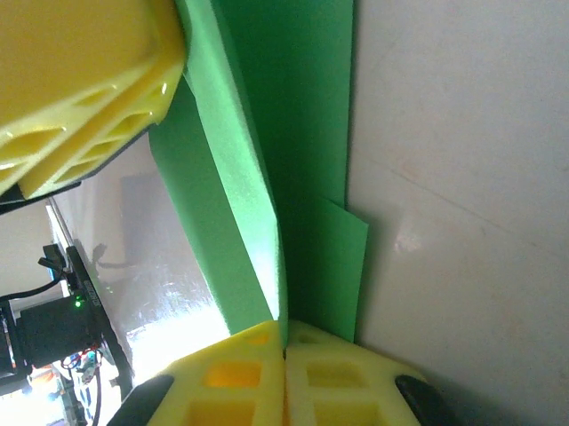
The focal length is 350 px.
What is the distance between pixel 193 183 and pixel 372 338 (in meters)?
0.07

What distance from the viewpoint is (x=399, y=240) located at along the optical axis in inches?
2.52

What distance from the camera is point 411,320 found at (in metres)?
0.07

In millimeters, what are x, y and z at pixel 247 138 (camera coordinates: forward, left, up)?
(72, 7, 15)

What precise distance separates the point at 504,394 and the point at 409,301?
2.0 centimetres

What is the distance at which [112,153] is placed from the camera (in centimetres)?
10.0

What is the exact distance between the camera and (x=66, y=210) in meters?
0.42

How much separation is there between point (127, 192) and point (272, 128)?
144 mm

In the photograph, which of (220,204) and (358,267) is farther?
(220,204)

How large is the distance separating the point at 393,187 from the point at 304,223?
0.082 feet

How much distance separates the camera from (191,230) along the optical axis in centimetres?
12.5

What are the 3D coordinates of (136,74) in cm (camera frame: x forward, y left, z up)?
(5.7, 2.4, 2.3)

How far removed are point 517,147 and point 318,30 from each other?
0.04 m

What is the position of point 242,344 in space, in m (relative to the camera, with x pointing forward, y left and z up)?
(0.076, 0.009, -0.029)

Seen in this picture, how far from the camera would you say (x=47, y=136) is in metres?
0.06

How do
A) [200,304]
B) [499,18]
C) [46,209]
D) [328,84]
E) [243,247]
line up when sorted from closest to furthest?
[499,18], [328,84], [243,247], [200,304], [46,209]

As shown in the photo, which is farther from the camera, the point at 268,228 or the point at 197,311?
the point at 197,311

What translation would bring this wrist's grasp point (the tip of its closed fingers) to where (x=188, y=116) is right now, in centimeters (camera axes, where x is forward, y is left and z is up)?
(1.2, 3.0, 6.3)

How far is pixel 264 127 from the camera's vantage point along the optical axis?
0.08 m

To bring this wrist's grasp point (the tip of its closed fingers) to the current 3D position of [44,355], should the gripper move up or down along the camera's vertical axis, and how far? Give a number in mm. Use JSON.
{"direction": "down", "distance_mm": 107}

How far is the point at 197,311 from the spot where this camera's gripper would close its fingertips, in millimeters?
70

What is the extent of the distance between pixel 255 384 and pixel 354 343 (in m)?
0.02

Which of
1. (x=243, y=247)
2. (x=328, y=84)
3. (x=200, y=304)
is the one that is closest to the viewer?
(x=328, y=84)

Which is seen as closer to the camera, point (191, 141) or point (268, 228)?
point (268, 228)

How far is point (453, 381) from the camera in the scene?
2.42 inches

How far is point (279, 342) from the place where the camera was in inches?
3.05

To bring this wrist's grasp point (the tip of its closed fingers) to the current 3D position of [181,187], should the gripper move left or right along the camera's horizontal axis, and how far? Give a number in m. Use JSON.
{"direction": "left", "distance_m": 0.037}
